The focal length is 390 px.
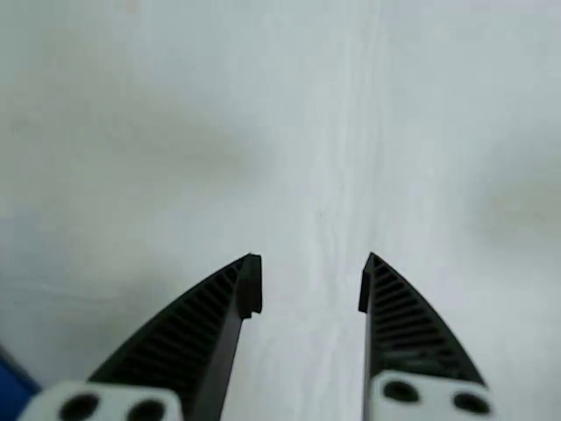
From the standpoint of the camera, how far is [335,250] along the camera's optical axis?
0.192m

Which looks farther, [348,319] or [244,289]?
[348,319]

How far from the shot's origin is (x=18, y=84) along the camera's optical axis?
19.5 centimetres

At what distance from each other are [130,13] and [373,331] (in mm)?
178

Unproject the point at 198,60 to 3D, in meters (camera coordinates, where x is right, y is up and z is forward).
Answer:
(-0.038, 0.071, 0.185)

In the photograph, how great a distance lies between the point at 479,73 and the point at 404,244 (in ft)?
0.271

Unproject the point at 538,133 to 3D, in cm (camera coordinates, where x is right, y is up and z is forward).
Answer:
(11.4, 3.4, 17.6)

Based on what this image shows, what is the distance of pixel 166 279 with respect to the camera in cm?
20.2

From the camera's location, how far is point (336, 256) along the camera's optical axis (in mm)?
192

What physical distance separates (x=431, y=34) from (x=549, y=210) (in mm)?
95

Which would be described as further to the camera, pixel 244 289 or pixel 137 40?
pixel 137 40

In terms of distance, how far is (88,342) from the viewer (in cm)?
21.1

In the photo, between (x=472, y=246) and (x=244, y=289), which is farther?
(x=472, y=246)

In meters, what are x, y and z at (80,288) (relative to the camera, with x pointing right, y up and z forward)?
(-0.105, -0.040, 0.208)

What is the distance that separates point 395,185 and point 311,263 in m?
0.055

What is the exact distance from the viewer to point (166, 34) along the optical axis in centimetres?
18.5

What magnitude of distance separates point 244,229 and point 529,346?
148 millimetres

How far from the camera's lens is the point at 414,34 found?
17.5 cm

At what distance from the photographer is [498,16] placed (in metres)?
0.171

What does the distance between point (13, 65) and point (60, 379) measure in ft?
0.541

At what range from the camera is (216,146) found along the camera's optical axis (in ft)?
0.624
